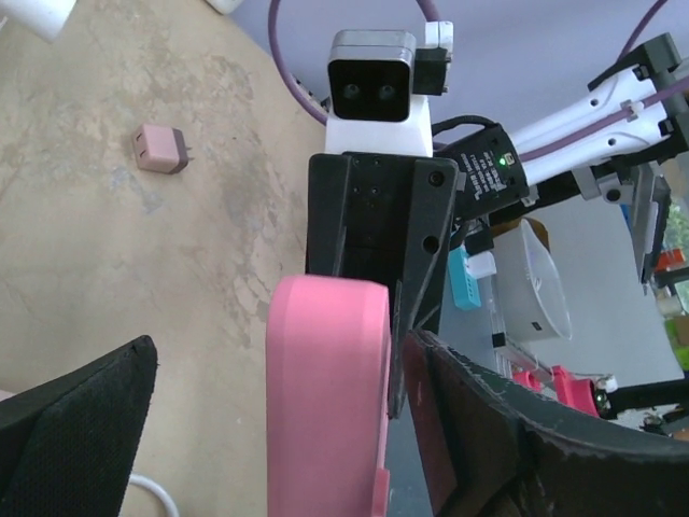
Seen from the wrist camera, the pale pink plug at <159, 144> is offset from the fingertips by 139 millimeters to the left.
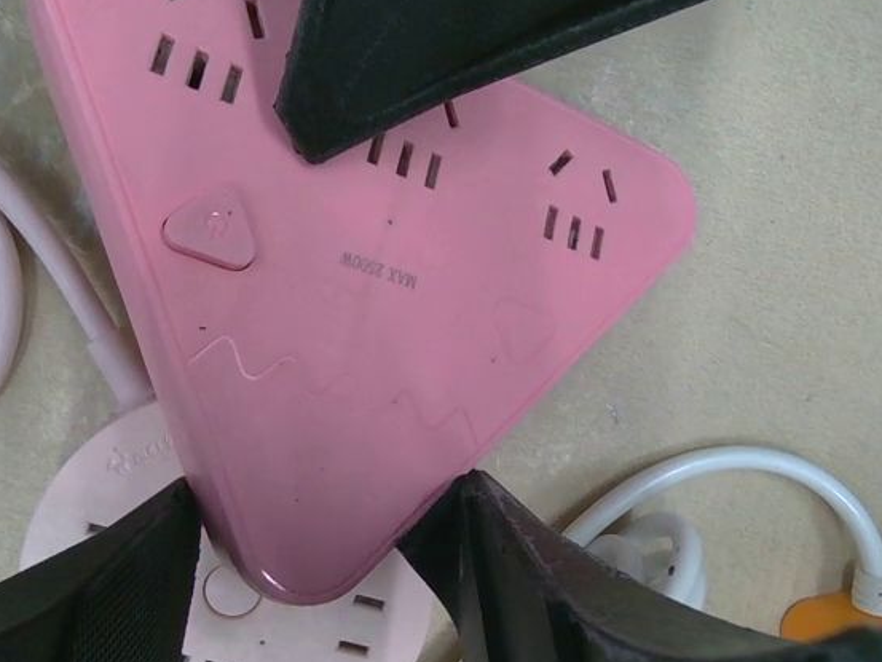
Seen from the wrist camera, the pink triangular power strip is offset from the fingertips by 7 millimeters to the right.
